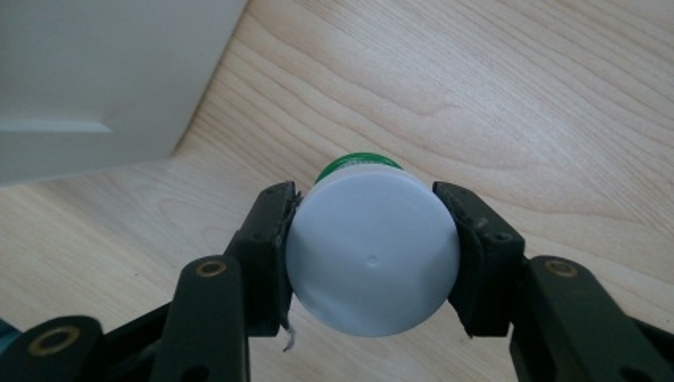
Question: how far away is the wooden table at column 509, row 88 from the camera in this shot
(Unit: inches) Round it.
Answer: 7 inches

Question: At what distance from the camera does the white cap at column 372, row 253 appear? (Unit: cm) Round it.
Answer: 8 centimeters

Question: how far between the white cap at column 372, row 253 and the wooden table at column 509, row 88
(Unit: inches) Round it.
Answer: 5 inches

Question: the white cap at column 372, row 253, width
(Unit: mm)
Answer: 41 millimeters

